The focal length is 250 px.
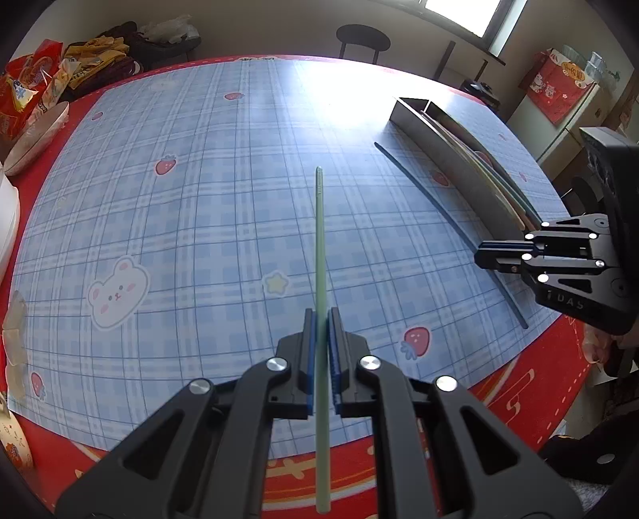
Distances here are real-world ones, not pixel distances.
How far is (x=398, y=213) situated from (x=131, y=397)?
28.2cm

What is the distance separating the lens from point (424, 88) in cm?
44.8

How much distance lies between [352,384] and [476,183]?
0.276 m

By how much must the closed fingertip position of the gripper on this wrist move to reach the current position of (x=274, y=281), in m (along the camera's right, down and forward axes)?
(-0.032, -0.017, 0.048)

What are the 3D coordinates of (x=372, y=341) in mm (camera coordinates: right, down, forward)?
(39, 62, 171)

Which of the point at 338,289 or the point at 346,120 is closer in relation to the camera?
the point at 338,289

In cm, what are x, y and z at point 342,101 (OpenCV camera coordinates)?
(3.6, -23.9, 32.3)

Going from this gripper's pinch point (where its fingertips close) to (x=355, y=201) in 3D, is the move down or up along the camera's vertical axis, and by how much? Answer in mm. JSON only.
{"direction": "up", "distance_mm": 88}

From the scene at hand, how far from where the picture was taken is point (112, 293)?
14.5 cm

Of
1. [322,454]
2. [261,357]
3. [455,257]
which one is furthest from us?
[455,257]

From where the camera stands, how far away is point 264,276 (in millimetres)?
179

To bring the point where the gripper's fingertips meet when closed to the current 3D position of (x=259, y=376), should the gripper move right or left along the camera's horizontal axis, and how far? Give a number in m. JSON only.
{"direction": "left", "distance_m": 0.019}

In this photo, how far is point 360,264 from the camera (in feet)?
0.649

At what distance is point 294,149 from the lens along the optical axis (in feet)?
0.815

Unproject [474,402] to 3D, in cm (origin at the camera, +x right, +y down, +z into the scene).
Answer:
(4.6, 4.4, 5.3)

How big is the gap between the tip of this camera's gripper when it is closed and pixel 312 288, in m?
0.052

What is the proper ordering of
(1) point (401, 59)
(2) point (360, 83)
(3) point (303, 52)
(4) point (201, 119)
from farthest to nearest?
1. (1) point (401, 59)
2. (3) point (303, 52)
3. (2) point (360, 83)
4. (4) point (201, 119)

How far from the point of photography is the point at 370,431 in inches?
5.47

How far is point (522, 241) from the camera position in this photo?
0.147 meters

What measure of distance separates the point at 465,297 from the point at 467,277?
2.3 centimetres

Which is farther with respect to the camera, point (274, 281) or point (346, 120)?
point (346, 120)

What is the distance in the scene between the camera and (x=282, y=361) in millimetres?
79

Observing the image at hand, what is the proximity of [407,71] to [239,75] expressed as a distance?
1288mm

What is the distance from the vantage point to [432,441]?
54 millimetres

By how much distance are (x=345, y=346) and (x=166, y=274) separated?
0.150 meters

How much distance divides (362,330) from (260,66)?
47.6 centimetres

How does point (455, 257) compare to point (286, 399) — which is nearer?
point (286, 399)
